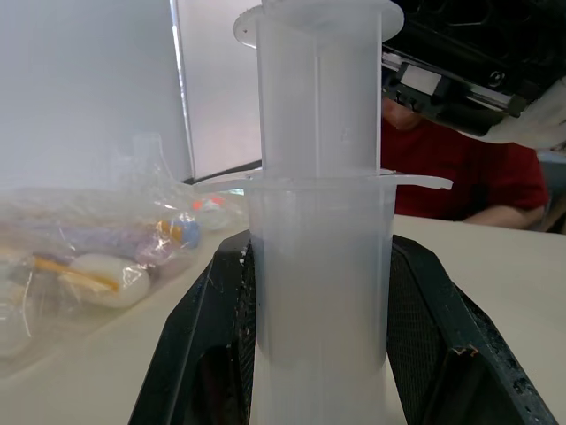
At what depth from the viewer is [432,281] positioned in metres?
0.068

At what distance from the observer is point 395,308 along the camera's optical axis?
78 mm

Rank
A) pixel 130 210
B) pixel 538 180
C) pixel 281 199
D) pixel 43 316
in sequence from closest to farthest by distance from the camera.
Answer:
pixel 281 199 → pixel 43 316 → pixel 130 210 → pixel 538 180

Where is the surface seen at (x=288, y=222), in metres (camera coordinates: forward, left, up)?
(0.078, -0.001, -0.002)

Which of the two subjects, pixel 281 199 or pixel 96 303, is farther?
pixel 96 303

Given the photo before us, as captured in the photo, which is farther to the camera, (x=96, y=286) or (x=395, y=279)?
(x=96, y=286)

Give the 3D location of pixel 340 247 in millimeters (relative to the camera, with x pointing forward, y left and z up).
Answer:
(78, -13, -7)

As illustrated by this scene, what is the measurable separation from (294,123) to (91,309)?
0.304 m

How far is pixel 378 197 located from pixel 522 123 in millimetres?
83

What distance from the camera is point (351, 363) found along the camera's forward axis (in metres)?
0.085

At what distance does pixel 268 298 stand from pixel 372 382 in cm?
3.5

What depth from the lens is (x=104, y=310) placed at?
1.032ft

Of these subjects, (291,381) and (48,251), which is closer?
(291,381)

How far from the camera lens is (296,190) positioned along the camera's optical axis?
0.252 feet

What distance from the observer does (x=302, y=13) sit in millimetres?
75

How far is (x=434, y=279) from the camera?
6.9 cm

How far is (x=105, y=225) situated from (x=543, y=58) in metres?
0.368

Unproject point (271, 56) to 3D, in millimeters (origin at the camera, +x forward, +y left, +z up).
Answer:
(80, 3, 37)

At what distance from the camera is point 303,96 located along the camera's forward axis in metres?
0.079

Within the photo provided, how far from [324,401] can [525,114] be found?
11.2 centimetres

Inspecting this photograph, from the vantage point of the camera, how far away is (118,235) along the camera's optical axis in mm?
345

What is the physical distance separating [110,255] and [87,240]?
0.028 meters

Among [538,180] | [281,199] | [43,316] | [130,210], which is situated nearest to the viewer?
[281,199]
